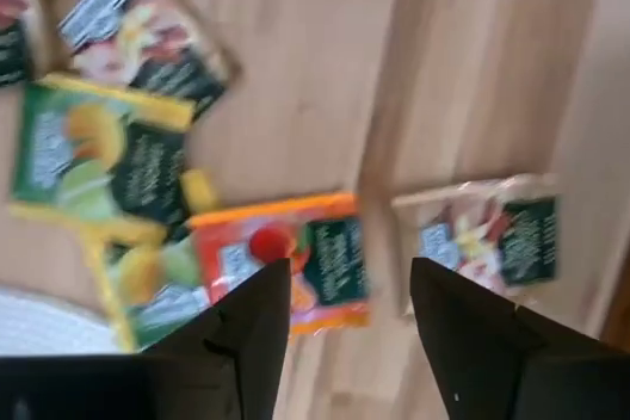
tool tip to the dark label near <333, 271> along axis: 6.3 cm
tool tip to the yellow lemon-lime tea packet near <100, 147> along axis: 6.7 cm
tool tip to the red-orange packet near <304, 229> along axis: 6.7 cm
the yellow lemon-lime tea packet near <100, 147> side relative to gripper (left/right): Left
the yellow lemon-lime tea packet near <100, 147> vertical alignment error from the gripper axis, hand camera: Up 2.1 cm
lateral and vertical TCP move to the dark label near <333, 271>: Left 0.5 cm / down 3.7 cm
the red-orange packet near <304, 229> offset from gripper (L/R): Left 1.8 cm
